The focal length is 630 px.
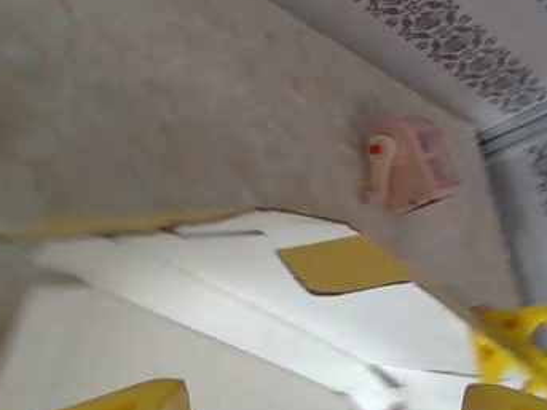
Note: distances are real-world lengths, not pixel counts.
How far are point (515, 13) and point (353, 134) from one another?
9.61 inches

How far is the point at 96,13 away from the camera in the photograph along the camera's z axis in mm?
414

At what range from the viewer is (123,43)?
42.2 centimetres

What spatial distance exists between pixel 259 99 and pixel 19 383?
29.0 cm

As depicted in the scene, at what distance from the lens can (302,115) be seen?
54.4 cm

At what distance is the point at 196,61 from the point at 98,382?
24.6 cm

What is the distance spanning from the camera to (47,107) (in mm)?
361

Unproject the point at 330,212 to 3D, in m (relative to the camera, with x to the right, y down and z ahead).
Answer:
(0.049, 0.006, 0.524)

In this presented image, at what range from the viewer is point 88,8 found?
41.0 cm

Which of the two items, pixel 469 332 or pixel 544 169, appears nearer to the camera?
pixel 469 332

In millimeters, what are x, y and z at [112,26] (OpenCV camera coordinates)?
(-106, -119, 420)

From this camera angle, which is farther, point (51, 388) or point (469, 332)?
point (51, 388)

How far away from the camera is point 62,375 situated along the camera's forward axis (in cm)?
31.1

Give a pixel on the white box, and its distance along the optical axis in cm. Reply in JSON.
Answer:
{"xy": [204, 402], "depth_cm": 36.6}

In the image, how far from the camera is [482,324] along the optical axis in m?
0.237

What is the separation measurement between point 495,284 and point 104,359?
1.663 ft

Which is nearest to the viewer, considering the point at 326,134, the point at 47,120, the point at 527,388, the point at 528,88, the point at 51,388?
the point at 527,388

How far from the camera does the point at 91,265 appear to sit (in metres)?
0.327
